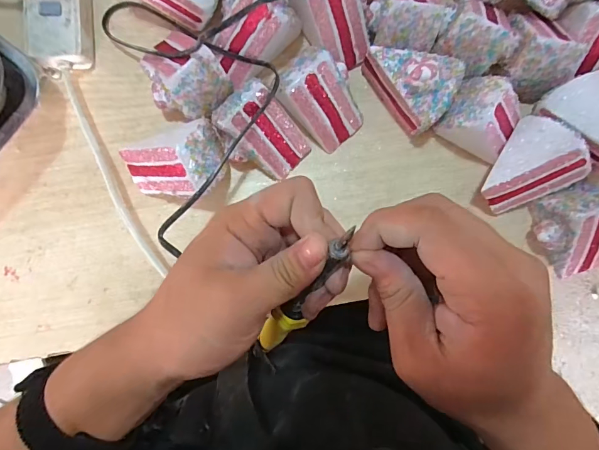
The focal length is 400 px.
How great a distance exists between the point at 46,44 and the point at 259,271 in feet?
1.096

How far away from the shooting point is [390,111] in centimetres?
40.9

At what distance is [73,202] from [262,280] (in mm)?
288

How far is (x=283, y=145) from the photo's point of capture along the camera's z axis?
1.247ft

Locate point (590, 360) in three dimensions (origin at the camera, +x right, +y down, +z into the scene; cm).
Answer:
(85.4, 39.7, 116.2)

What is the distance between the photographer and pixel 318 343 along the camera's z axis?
0.393 m

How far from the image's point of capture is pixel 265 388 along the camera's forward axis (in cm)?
32.1

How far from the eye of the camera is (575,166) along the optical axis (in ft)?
1.160

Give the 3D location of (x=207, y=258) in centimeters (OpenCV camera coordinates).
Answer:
(-4.7, 1.7, 20.1)

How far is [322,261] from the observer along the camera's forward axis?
0.642ft

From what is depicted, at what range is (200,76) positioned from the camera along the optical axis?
0.346 m

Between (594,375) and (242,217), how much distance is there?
1377 millimetres

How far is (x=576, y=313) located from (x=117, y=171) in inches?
51.18

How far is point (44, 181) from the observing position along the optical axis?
0.393m

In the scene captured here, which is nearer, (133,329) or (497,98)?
(133,329)

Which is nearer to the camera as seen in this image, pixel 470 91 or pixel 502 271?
pixel 502 271

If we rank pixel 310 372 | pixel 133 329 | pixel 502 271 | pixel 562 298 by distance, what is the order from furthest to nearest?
pixel 562 298 → pixel 310 372 → pixel 133 329 → pixel 502 271

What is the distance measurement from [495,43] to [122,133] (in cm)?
36.3

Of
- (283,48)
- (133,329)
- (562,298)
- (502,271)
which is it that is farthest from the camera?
(562,298)

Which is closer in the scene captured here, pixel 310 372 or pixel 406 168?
pixel 310 372

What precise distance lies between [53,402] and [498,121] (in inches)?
15.58

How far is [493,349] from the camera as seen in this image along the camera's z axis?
0.162 metres

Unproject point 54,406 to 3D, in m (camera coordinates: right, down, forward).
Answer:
(-0.133, 0.099, 0.215)
